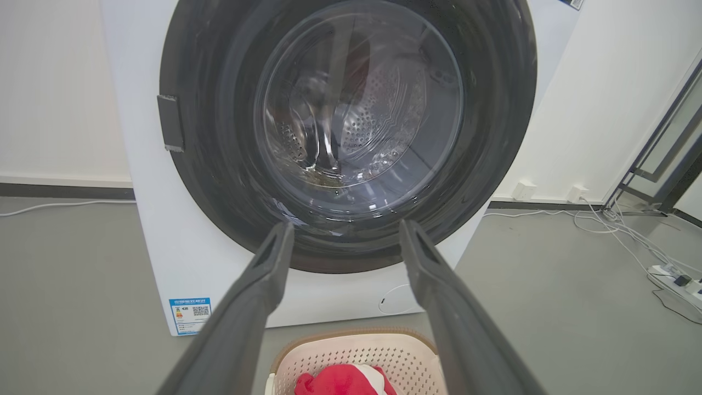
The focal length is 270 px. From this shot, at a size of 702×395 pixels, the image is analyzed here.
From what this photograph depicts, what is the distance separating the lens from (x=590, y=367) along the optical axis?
1.932 ft

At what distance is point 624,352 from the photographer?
629 mm

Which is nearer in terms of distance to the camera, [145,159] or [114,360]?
[145,159]

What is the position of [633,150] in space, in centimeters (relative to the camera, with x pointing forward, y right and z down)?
(117.1, 133.7, -18.4)

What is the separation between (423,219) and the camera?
0.450 m

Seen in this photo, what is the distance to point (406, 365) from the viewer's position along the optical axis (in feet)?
1.478

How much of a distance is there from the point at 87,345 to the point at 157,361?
0.143m

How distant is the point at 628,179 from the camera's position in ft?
4.129

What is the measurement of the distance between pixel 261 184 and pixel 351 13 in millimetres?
244

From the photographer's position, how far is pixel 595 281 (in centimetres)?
84.8

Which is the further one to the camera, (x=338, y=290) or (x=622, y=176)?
(x=622, y=176)

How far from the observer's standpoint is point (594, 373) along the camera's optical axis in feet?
1.891

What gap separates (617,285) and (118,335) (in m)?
1.407

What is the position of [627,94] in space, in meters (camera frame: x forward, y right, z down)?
(1.002, 1.128, -0.385)

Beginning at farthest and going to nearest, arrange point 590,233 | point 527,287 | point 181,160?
point 590,233
point 527,287
point 181,160

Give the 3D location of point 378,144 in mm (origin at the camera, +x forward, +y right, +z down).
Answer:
(446, 50, -76)

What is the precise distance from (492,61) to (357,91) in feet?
0.604

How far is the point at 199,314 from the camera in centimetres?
47.2

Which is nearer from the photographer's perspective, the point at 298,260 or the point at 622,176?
the point at 298,260

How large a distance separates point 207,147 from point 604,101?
139.8 cm

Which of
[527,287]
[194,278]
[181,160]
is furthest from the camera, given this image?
[527,287]

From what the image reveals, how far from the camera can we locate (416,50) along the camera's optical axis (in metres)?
0.353

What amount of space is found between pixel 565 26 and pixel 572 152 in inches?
38.69
